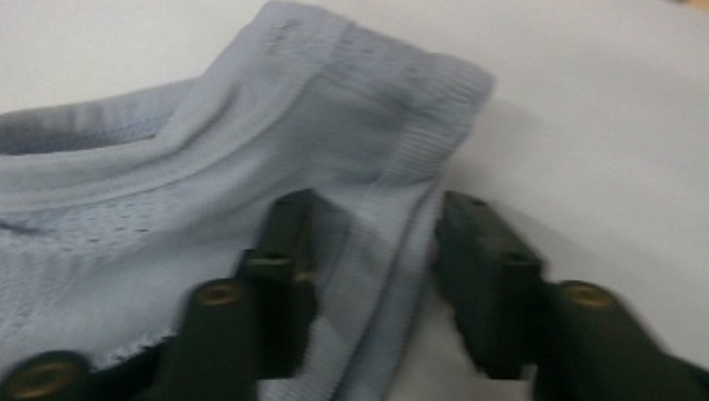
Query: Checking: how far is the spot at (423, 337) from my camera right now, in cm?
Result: 9.9 cm.
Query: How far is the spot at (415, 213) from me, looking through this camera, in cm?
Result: 10.8 cm.
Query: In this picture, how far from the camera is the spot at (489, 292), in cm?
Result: 7.7 cm.
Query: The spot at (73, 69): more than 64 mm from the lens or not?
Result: Yes.
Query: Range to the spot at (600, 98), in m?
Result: 0.135 m.
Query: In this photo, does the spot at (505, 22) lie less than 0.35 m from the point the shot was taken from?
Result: Yes.
